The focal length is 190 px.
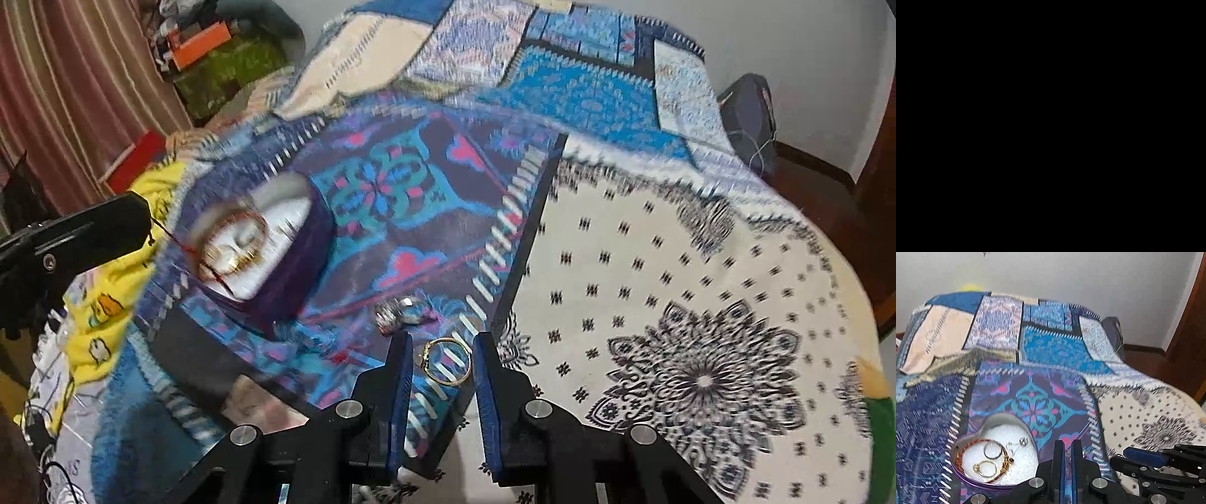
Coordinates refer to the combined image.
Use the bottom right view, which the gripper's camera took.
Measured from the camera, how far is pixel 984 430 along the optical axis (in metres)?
0.21

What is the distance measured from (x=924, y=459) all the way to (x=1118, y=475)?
25.9cm

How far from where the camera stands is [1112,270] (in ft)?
4.44

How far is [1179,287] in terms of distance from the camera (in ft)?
5.04

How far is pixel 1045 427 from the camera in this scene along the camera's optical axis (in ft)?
0.83

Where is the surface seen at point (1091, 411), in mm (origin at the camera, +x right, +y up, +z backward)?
(64, -52, -288)

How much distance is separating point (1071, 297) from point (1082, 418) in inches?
54.93

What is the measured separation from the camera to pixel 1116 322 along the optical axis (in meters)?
1.54

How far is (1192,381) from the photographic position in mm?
1609

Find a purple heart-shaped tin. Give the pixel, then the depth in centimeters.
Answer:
[995, 456], 18.8 centimeters

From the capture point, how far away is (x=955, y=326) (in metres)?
0.54

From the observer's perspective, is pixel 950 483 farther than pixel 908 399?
No

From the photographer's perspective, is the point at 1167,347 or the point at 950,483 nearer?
the point at 950,483

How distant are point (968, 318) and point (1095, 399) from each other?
1.703 feet

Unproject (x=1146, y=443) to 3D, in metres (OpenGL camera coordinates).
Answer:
(0.152, -0.103, -0.261)

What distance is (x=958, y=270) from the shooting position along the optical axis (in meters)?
1.08

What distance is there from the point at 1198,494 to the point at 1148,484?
0.05 m

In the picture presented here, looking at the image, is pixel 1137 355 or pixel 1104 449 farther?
pixel 1137 355
